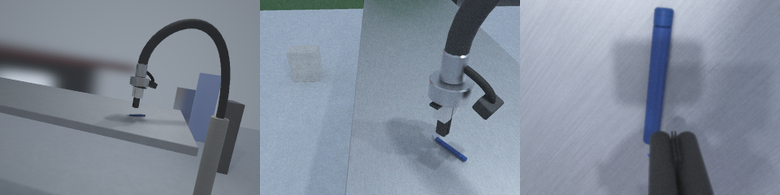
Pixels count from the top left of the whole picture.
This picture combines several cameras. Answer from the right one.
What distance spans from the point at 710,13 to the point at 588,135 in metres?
0.11

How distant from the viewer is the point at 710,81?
5.61 inches

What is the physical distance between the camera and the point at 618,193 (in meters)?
0.18

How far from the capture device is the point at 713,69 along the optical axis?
14.0 centimetres

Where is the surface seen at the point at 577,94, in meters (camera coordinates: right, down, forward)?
(-0.045, -0.002, 0.147)

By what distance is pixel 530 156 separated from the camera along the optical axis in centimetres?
16.6

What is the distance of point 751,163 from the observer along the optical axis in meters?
0.17

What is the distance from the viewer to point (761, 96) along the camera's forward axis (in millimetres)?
146

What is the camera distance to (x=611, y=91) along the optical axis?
0.15 meters

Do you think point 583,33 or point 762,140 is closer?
point 583,33

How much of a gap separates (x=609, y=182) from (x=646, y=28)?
0.372 feet

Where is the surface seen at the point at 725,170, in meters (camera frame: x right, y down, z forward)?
(0.054, 0.052, 0.169)

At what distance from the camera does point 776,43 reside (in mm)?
133

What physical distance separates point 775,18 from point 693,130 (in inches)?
3.18

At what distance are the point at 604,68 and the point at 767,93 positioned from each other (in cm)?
10.1

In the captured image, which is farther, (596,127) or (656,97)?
(596,127)

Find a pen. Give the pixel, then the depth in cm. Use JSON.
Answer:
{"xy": [657, 71], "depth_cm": 13.0}
